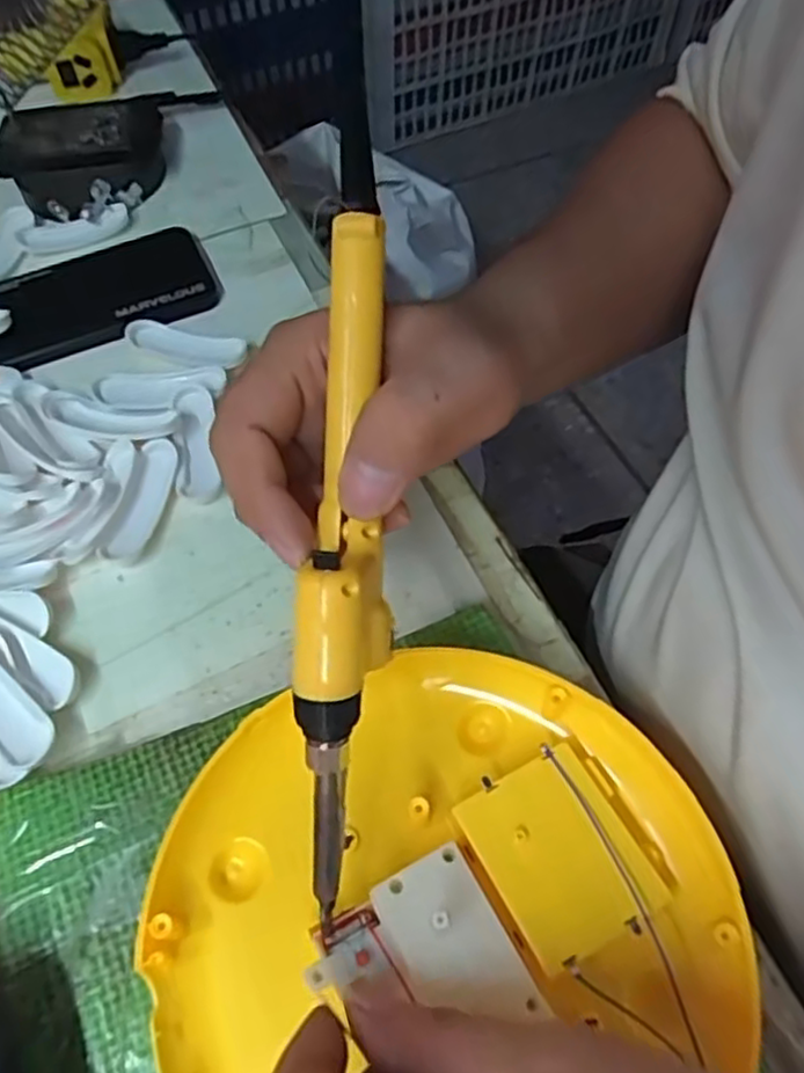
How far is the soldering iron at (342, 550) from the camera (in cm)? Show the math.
Edges: (342, 125), (342, 870)
Actual size across the line of sight ≈ 22.0 cm
Apparent size = 870 - 125 = 745 px
Focal length ≈ 760 px
Depth = focal length · actual size / apparent size = 760 · 22.0 / 745 = 22.4 cm
